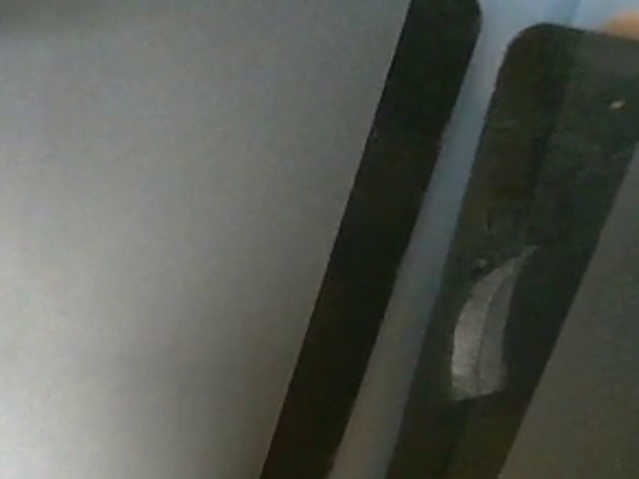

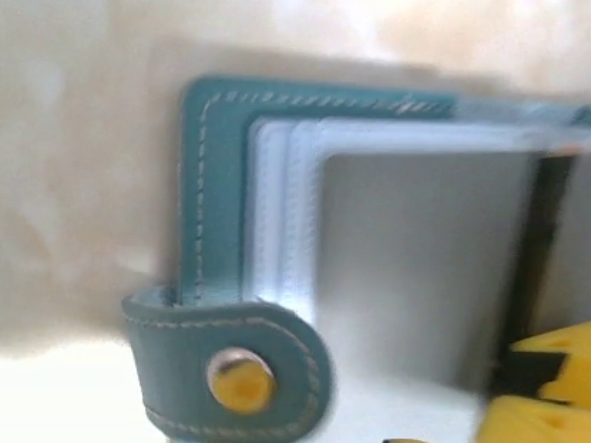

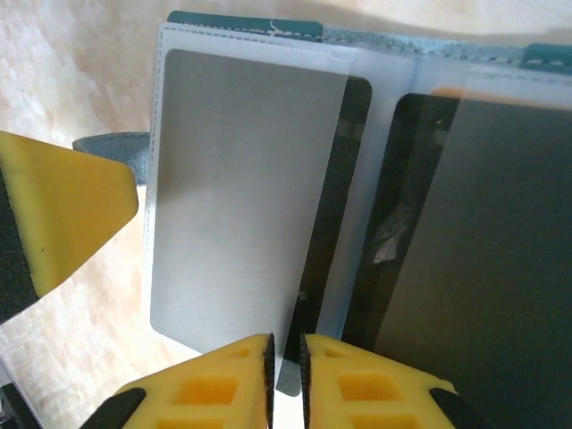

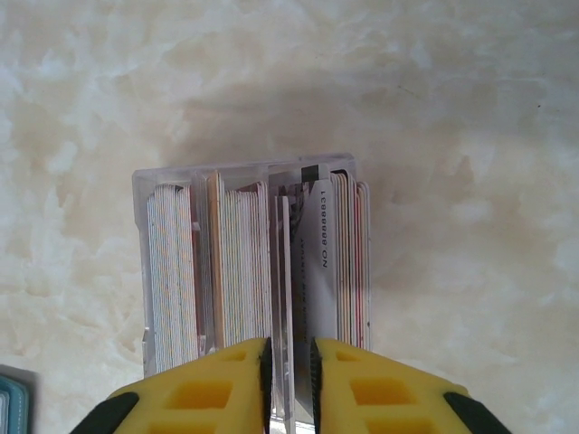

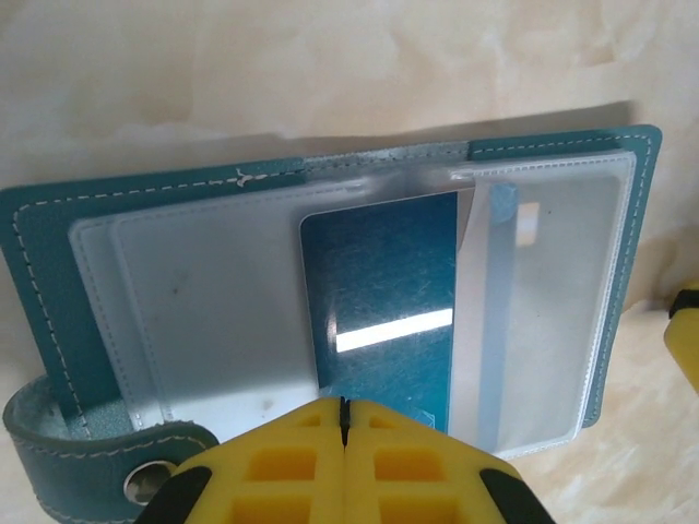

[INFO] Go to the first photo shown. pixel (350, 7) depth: 74 millimeters
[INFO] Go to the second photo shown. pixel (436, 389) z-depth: 150 millimeters
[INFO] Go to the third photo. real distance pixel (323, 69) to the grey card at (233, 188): 37 millimeters
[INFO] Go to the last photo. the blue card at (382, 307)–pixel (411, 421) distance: 29 millimeters
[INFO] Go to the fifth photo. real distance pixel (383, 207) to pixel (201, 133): 41 millimeters
